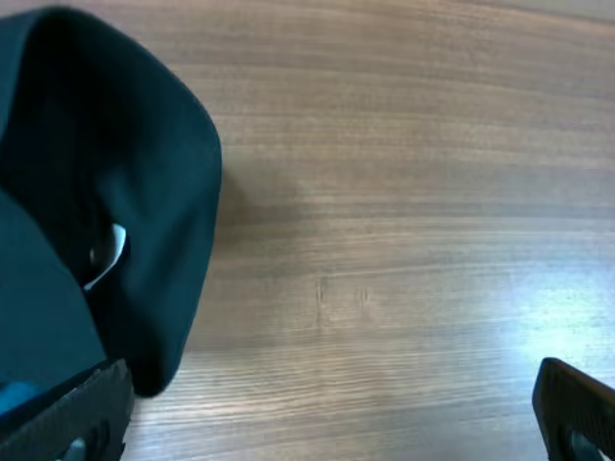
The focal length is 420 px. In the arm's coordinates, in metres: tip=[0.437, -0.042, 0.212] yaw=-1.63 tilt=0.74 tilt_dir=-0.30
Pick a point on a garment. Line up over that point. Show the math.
Garment: pixel (74, 151)
Where the gripper would land: (272, 351)
Offset right in the picture: about -0.097 m
Offset up in the picture: about 0.087 m
Picture right, in the arm's axes = (cos(yaw), sin(yaw)) = (cos(-1.63), sin(-1.63)) = (-0.059, -0.998)
Picture up, in the arm's axes = (-sin(yaw), cos(yaw)) = (0.998, -0.059)
Move = offset right * picture right + offset up * picture up = -0.097 * (-0.059, -0.998) + 0.087 * (0.998, -0.059) = (0.093, 0.092) m
Target = tip + move = (0.437, -0.042) + (0.093, 0.092) = (0.530, 0.050) m
Distance to move = sqrt(0.093^2 + 0.092^2) = 0.131 m
Already lined up (within 0.02 m)? 0.131 >= 0.02, so no
